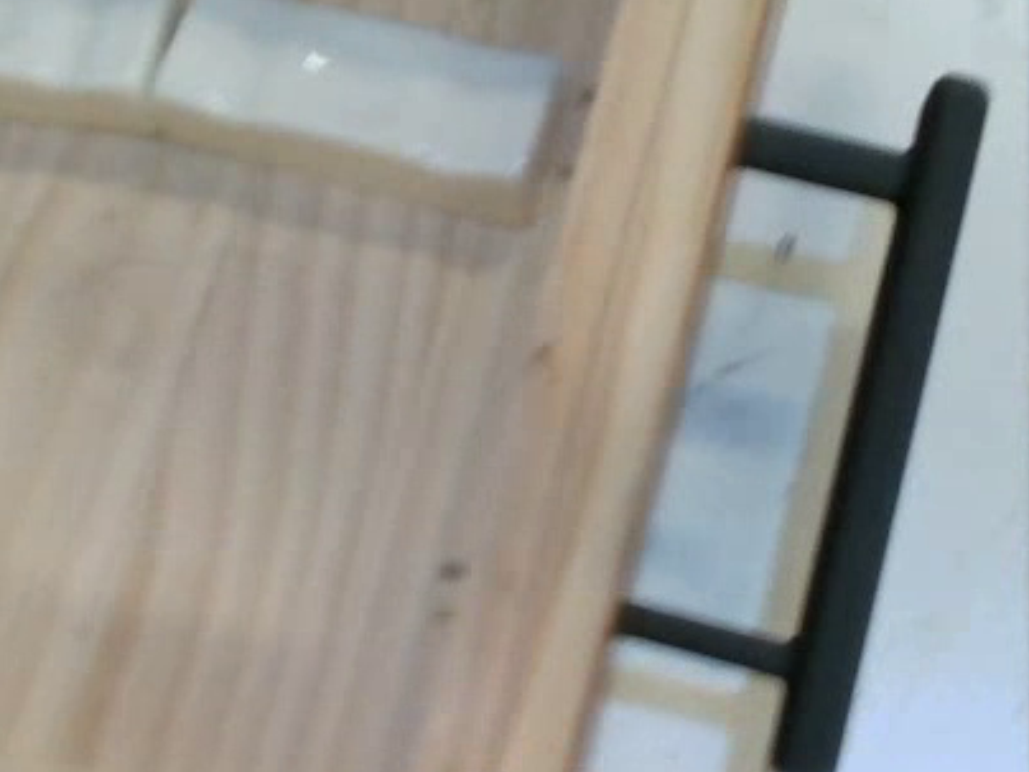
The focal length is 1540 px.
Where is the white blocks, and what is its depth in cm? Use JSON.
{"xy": [169, 54], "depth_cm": 41.6}
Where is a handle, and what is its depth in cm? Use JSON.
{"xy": [869, 449], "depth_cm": 34.9}
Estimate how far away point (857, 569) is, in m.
0.34
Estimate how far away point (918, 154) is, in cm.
36.2
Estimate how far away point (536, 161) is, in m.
0.40
